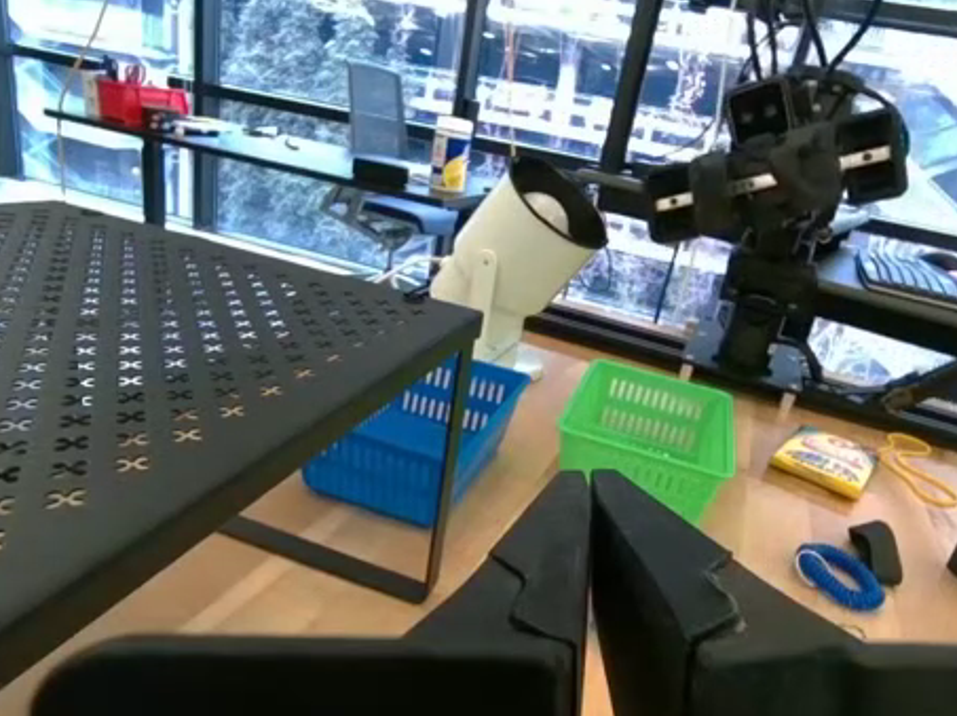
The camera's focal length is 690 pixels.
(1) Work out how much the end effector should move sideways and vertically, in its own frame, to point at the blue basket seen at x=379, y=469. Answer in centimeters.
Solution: left 9.1 cm / down 12.5 cm
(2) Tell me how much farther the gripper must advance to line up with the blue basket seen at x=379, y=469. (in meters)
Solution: 0.254 m
